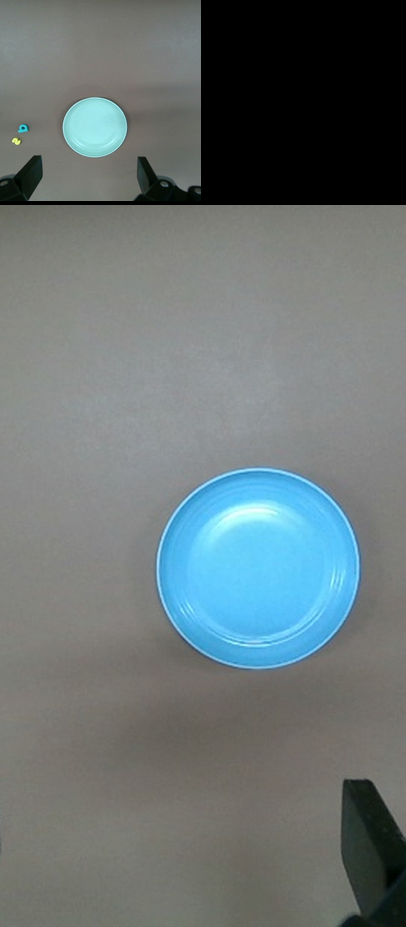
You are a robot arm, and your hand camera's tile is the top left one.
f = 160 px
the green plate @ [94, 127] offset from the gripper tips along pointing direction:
35.2 cm
